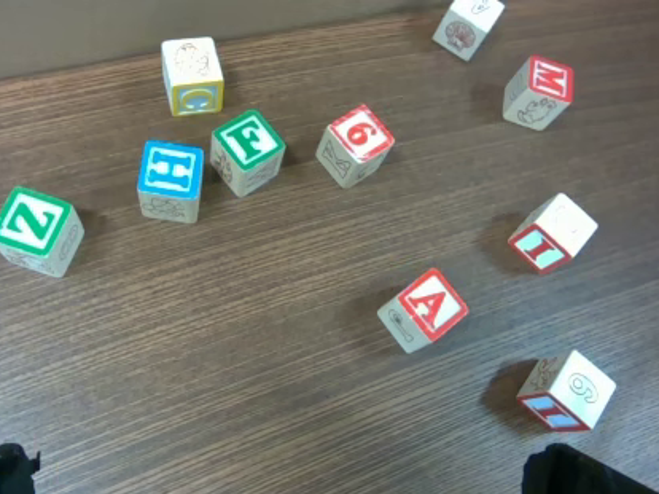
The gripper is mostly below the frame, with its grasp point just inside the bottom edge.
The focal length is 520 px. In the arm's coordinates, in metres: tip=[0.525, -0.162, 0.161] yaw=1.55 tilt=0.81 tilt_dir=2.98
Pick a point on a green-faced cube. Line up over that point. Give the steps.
Green-faced cube: pixel (247, 145)
Going straight down, the gripper lands at: (233, 470)
Offset right in the picture: about -0.002 m
Offset up in the picture: about 0.164 m
Picture right, in the arm's axes = (cos(yaw), sin(yaw)) = (cos(1.55), sin(1.55)) = (0.021, 1.000)
Picture up, in the arm's axes = (-sin(yaw), cos(yaw)) = (-1.000, 0.021)
Move = offset right * picture right + offset up * picture up = -0.002 * (0.021, 1.000) + 0.164 * (-1.000, 0.021) = (-0.164, 0.001) m
New position = tip + move = (0.525, -0.162) + (-0.164, 0.001) = (0.361, -0.161) m
Length of the move = sqrt((-0.164)^2 + 0.001^2) = 0.164 m
Lined up to begin with (within 0.02 m)? 0.164 >= 0.02, so no
